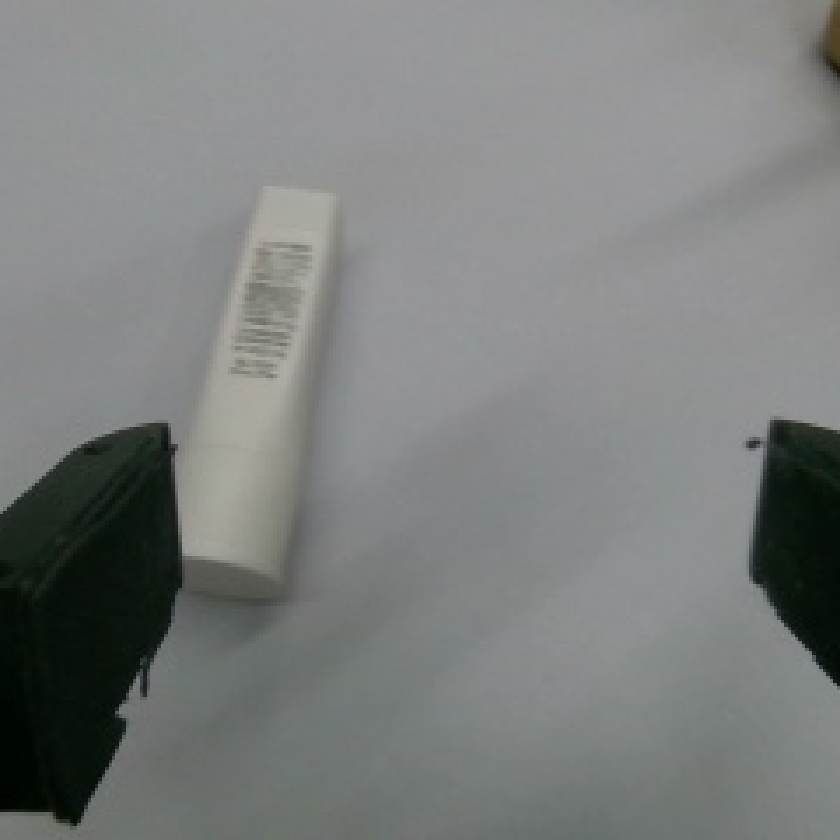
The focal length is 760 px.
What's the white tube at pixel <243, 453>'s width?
0.019 metres

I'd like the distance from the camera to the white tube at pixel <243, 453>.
0.139 metres

